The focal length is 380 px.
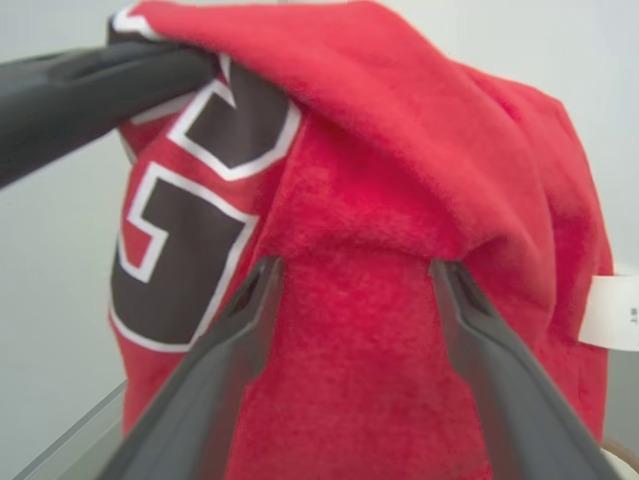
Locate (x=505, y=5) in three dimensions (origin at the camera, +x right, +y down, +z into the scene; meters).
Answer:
(0.243, -0.306, 0.474)

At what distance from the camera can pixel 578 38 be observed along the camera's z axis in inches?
16.97

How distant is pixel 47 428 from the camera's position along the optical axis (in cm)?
51.3

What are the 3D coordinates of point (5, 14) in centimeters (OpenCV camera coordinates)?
(-30.9, -22.2, 37.7)

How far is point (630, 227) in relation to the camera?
1.630ft

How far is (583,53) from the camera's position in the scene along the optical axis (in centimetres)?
43.5

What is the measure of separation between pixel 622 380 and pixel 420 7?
24.64 inches

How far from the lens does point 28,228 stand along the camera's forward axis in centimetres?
43.8

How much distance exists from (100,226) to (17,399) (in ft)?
0.762

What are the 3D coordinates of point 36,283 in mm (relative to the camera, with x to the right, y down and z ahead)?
(-327, 50, 458)

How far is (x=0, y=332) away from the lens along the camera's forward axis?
0.444 m

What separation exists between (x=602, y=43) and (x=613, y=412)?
474mm

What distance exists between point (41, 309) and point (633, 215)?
76.6 centimetres

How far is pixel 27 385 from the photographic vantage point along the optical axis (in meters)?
0.481

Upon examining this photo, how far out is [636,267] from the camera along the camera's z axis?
51.5 cm

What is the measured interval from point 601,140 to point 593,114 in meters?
0.037

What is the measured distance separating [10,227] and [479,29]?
2.072 ft

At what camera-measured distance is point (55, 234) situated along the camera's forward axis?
459 millimetres
